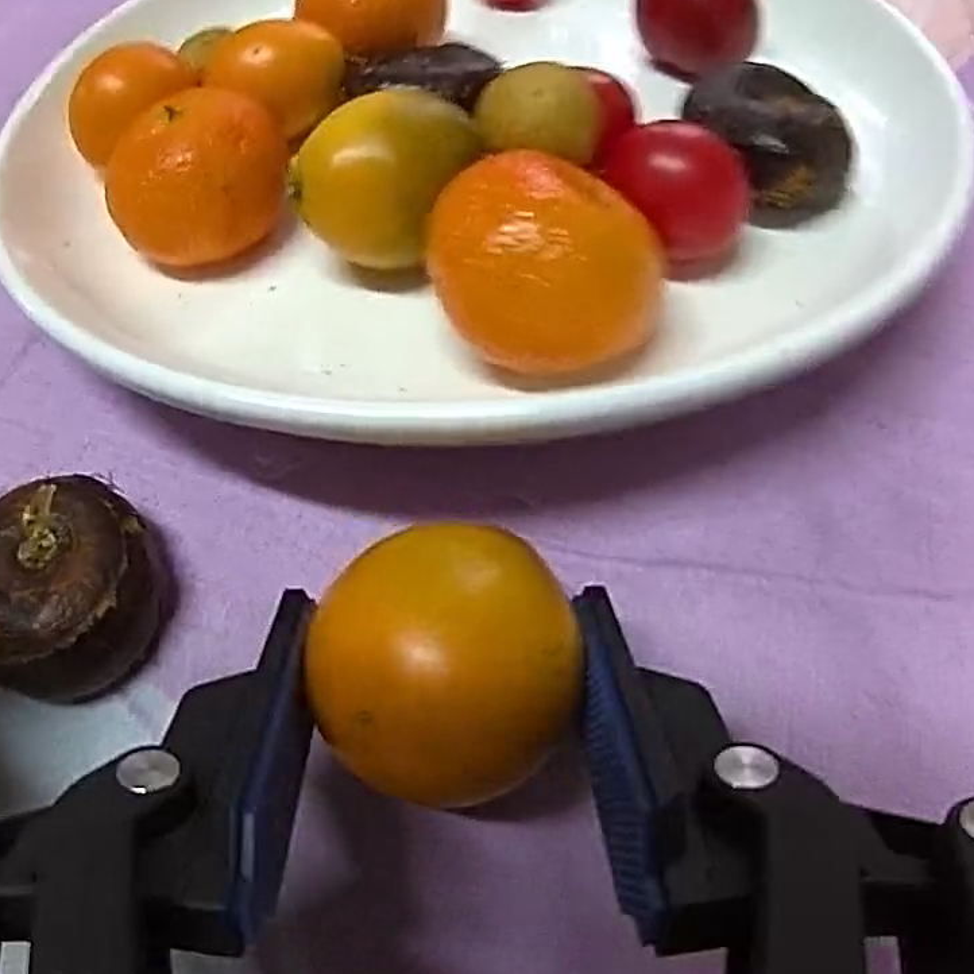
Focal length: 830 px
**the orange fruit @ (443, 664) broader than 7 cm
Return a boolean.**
false

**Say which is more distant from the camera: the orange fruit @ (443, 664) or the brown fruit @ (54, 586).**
the brown fruit

